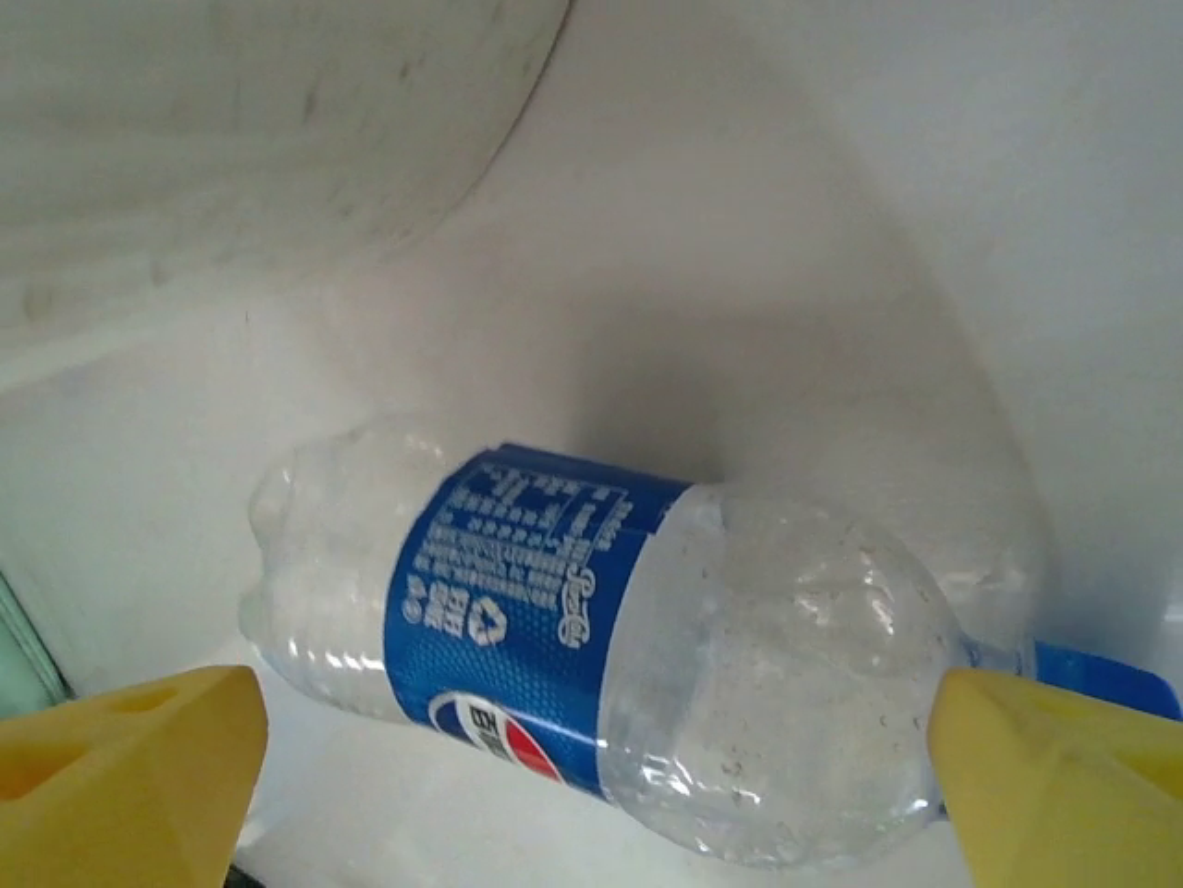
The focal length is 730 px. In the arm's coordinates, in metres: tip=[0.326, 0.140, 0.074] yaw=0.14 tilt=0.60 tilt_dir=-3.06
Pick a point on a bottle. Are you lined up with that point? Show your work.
Bottle: pixel (610, 646)
Going straight down, the gripper lands at: (627, 672)
Gap right in the image ≈ -0.004 m
Gap up in the image ≈ 0.002 m
Image right, in the arm's axes = (cos(yaw), sin(yaw)) = (cos(0.14), sin(0.14)) = (0.990, 0.140)
Image up, in the arm's axes = (-sin(yaw), cos(yaw)) = (-0.140, 0.990)
Move = gap right × image right + gap up × image up = -0.004 × (0.990, 0.140) + 0.002 × (-0.140, 0.990) = (-0.004, 0.001) m
New position = tip + move = (0.326, 0.140) + (-0.004, 0.001) = (0.322, 0.141) m
Length of the move = √((-0.004)² + 0.001²) = 0.004 m
Lined up (within 0.02 m)? 0.004 < 0.02, so yes
